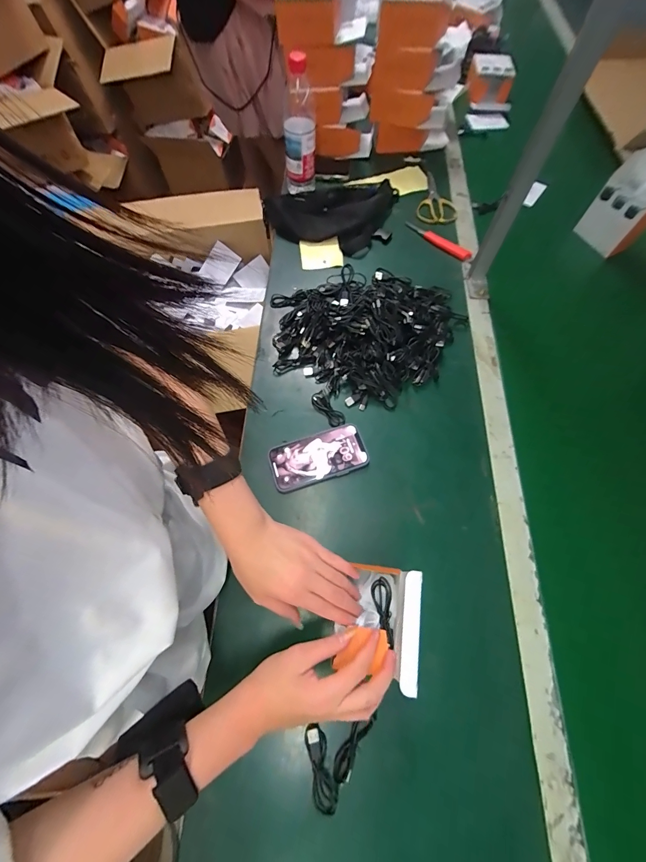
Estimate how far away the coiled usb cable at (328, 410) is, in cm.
56.6
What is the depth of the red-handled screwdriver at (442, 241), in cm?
72.8
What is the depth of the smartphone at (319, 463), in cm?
53.5
